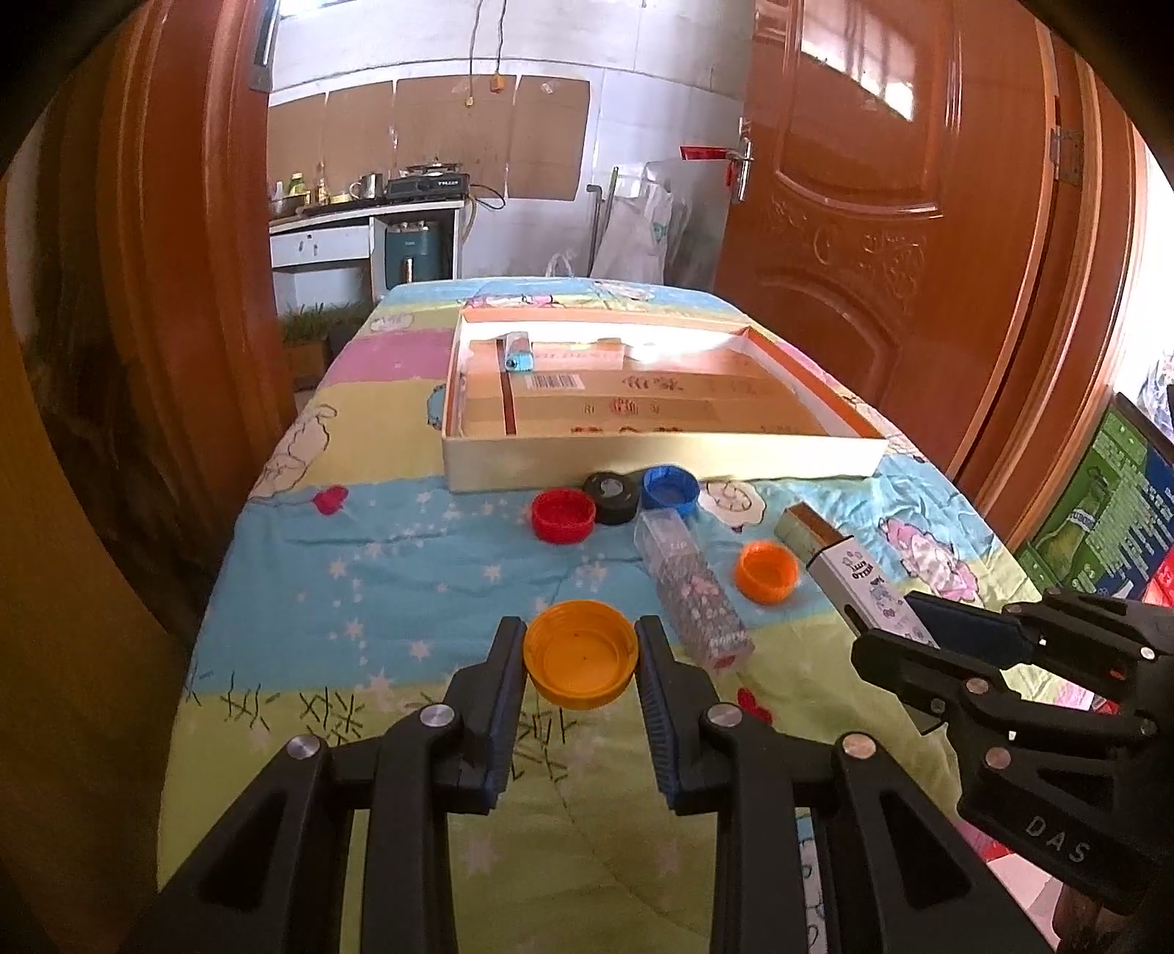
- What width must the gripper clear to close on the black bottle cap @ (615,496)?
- About 0.024 m
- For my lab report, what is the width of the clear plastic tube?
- About 0.025 m
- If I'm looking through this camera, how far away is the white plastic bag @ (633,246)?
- About 1.353 m
